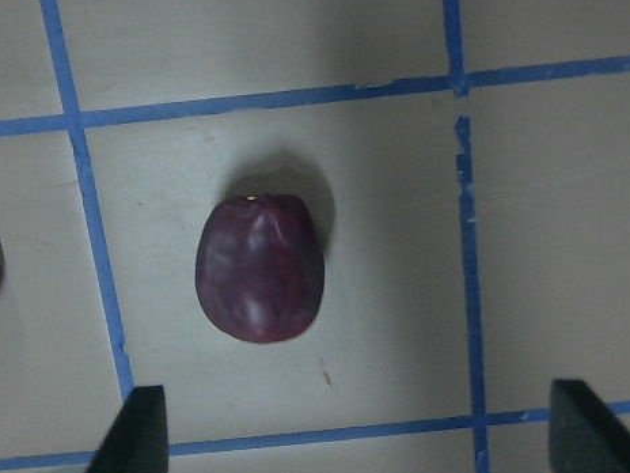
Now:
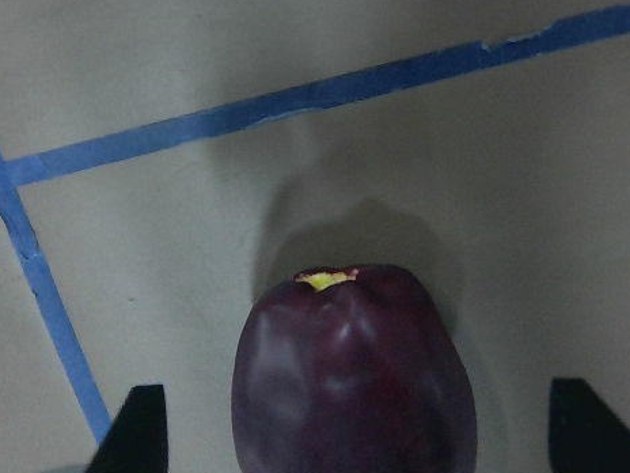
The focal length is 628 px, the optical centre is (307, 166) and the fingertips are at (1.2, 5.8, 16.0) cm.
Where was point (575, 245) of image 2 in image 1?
[397, 204]
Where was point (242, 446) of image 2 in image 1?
[200, 284]
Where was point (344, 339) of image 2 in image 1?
[260, 222]
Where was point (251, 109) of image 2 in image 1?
[228, 103]
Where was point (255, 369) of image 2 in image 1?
[212, 240]
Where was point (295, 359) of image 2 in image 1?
[234, 234]
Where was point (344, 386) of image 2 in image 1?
[258, 248]
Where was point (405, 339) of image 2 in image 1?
[292, 228]
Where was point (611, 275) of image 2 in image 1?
[415, 224]
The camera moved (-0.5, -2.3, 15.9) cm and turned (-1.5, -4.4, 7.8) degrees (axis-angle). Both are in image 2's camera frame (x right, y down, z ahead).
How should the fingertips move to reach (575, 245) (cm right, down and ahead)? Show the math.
In image 1: (397, 204)
Lens distortion: small
With the camera's turn undone = (397, 204) rotated by (1.5, 4.4, -7.8) degrees = (450, 172)
Disparity in x = 450 - 575 = -125 px
Pixels from centre = 450 - 307 = 143 px
Depth = (focal length * move right - pixels from centre * move ahead) / disparity = (628 * (-0.5) - 143 * 15.9) / (-125) = (-314 - 2273.7) / (-125) = -2587.7 / (-125) = 20.7 cm
Right of the camera = (x - centre x) * depth / focal length = (575 - 307) * 20.7 / 628 = 8.8 cm
Down from the camera = (y - centre y) * depth / focal length = (245 - 166) * 20.7 / 628 = 2.6 cm
From the fingertips = (right, down, depth) - fingertips = (8.8, 2.6, 20.7) - (1.2, 5.8, 16.0) = (7.6, -3.2, 4.7) cm
Would the fingertips close on that exact spot? no
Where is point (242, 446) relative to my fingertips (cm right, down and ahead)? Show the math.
In image 1: (200, 284)
Lens distortion: small
With the camera's turn undone = (200, 284) rotated by (1.5, 4.4, -7.8) degrees = (265, 276)
Disparity in y = 276 - 446 = -170 px
Pixels from centre = 276 - 166 = 110 px
Depth = (focal length * move down - pixels from centre * move ahead) / disparity = (628 * (-2.3) - 110 * 15.9) / (-170) = (-1444.4 - 1749) / (-170) = -3193.4 / (-170) = 18.8 cm
Right of the camera = (x - centre x) * depth / focal length = (242 - 307) * 18.8 / 628 = -1.9 cm
Down from the camera = (y - centre y) * depth / focal length = (446 - 166) * 18.8 / 628 = 8.4 cm
From the fingertips = (right, down, depth) - fingertips = (-1.9, 8.4, 18.8) - (1.2, 5.8, 16.0) = (-3.1, 2.6, 2.8) cm
Would the fingertips close on that exact spot? no
